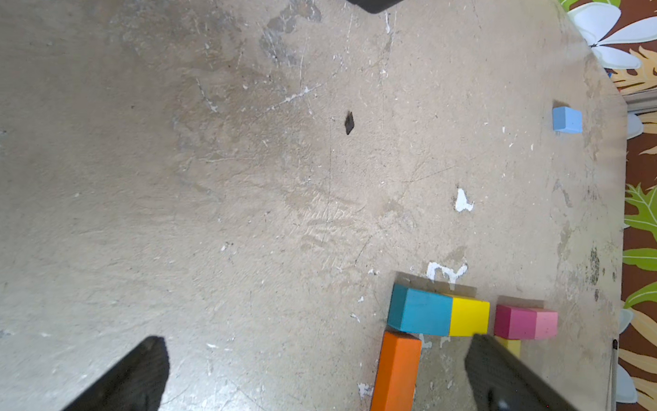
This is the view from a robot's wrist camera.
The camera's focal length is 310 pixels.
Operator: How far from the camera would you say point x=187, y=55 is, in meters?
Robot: 0.159 meters
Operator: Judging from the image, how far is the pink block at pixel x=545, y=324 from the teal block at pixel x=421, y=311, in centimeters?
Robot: 22.9 centimeters
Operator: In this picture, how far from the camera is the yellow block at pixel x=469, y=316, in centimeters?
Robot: 29.1 centimeters
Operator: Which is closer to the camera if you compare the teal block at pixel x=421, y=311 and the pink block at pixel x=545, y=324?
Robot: the teal block
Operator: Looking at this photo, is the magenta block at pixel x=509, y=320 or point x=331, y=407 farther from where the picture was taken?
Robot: the magenta block at pixel x=509, y=320
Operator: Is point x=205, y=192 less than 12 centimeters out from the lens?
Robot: nope
